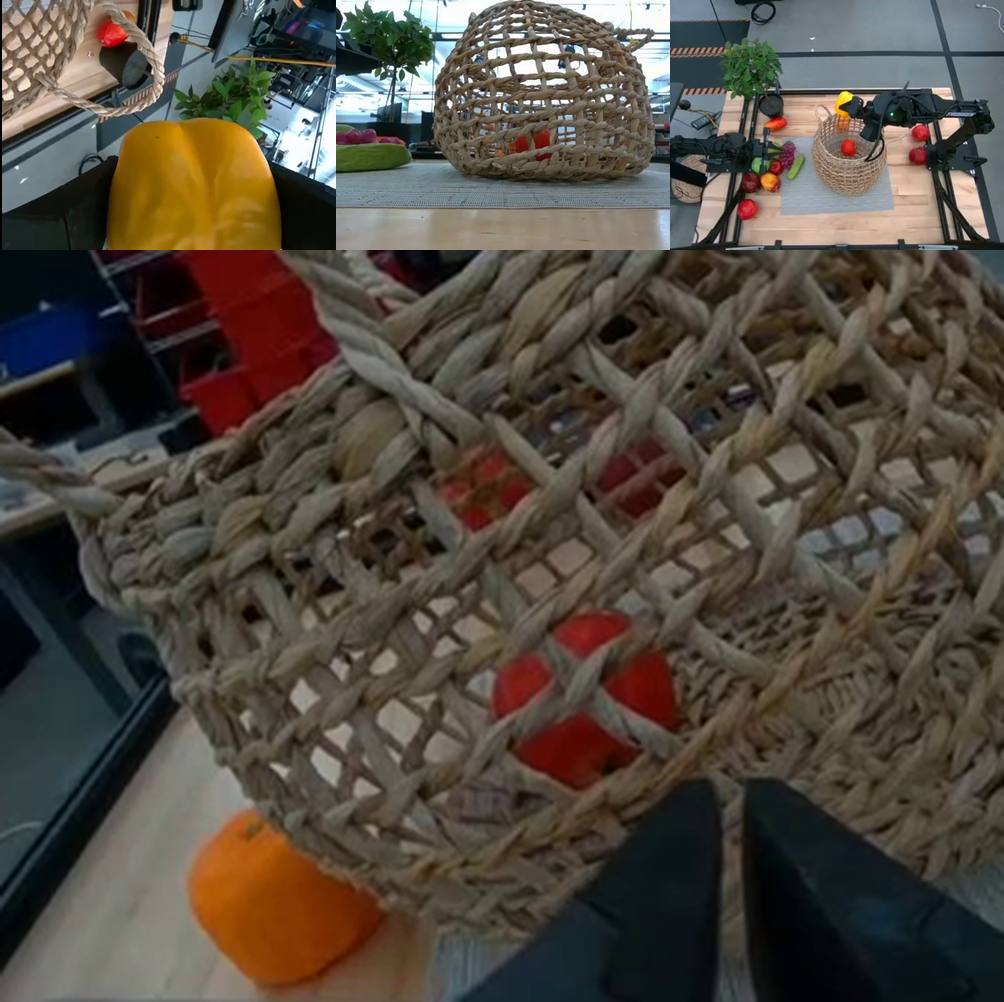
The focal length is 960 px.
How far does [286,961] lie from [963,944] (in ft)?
1.167

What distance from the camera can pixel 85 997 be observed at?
44.4 cm

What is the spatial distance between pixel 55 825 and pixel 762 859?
1.950 ft

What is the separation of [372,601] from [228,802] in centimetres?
41.5

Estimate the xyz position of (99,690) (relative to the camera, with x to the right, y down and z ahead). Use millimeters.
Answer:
(-1149, 190, 2987)

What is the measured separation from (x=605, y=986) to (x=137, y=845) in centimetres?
54.7

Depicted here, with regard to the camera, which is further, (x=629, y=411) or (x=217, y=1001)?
(x=217, y=1001)

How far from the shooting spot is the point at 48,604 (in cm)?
279.1

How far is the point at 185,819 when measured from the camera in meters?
0.565

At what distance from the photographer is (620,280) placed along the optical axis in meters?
0.165

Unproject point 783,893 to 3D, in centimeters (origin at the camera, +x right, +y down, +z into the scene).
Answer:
(2.5, 2.4, 8.2)

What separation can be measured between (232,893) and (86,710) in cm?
336.8

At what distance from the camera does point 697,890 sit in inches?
2.99

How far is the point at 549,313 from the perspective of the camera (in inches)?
6.59

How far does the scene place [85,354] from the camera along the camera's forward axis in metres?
3.797

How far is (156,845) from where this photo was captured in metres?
0.550

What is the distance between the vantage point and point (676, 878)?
7.7 centimetres

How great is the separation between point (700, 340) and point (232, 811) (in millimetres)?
445

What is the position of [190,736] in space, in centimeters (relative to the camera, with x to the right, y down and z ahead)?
(-20.2, 7.4, 67.1)
